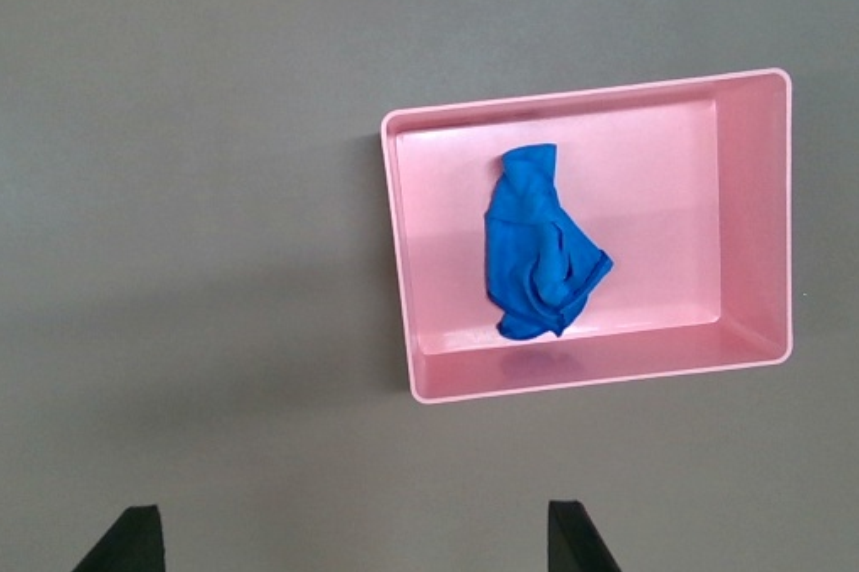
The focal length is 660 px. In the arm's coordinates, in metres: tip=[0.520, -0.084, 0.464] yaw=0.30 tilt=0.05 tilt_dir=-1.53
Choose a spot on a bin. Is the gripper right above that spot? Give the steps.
Bin: pixel (404, 275)
Where the gripper would land: (389, 258)
Offset right in the image: about 0.014 m
Offset up in the image: about -0.006 m
Image right, in the arm's axes = (cos(yaw), sin(yaw)) = (cos(0.30), sin(0.30)) = (0.955, 0.296)
Image up, in the arm's axes = (-sin(yaw), cos(yaw)) = (-0.296, 0.955)
Move = offset right * image right + offset up * image up = 0.014 * (0.955, 0.296) + (-0.006) * (-0.296, 0.955) = (0.015, -0.002) m
New position = tip + move = (0.520, -0.084) + (0.015, -0.002) = (0.535, -0.086) m
Distance to move = sqrt(0.015^2 + (-0.002)^2) = 0.015 m
Lined up (within 0.02 m)? 0.015 < 0.02, so yes
